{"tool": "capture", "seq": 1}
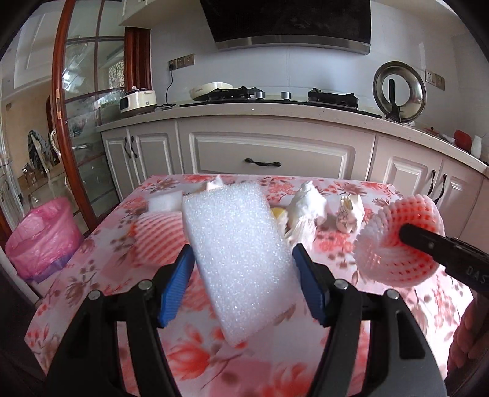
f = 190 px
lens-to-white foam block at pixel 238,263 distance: 90 mm.
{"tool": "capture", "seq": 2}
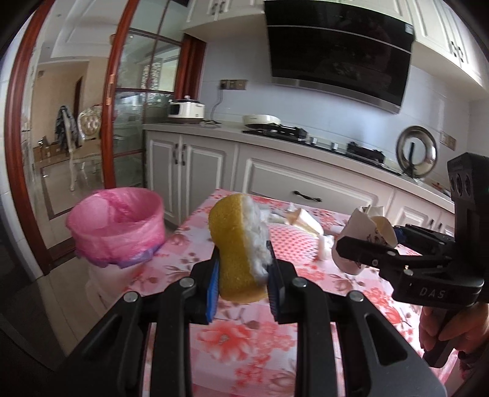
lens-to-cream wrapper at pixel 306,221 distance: 433 mm.
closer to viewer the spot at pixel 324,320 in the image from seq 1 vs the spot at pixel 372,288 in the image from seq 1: The spot at pixel 324,320 in the image from seq 1.
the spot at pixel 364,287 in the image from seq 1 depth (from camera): 203 mm.
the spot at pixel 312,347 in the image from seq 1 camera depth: 147 mm.
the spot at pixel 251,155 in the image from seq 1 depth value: 641 mm.
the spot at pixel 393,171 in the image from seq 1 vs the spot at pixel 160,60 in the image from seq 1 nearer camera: The spot at pixel 393,171 in the image from seq 1.
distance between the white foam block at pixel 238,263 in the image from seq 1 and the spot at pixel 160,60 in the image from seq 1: 1683 mm.
